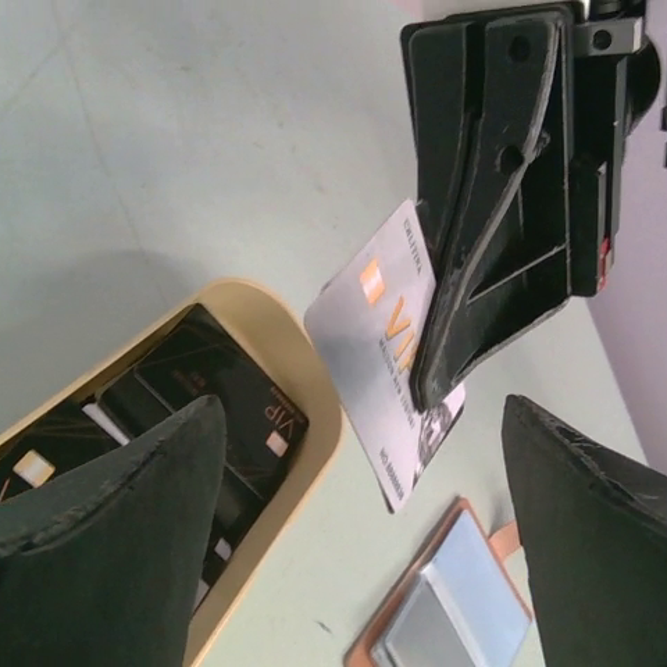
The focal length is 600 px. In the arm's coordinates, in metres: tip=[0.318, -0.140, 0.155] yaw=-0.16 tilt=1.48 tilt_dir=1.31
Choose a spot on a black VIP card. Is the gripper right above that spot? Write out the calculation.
Black VIP card: pixel (64, 438)
Where the gripper would land: (91, 518)
Gap right in the picture: about -0.026 m
Gap up in the picture: about 0.018 m
Picture right, in the arm's axes = (cos(yaw), sin(yaw)) = (cos(-0.16), sin(-0.16)) = (0.987, -0.159)
Picture up, in the arm's axes = (-sin(yaw), cos(yaw)) = (0.159, 0.987)
Move = gap right * picture right + gap up * picture up = -0.026 * (0.987, -0.159) + 0.018 * (0.159, 0.987) = (-0.023, 0.022) m
New position = tip + move = (0.318, -0.140) + (-0.023, 0.022) = (0.295, -0.118) m
Length of the move = sqrt((-0.023)^2 + 0.022^2) = 0.032 m
Lined up (within 0.02 m)? 0.032 >= 0.02, so no
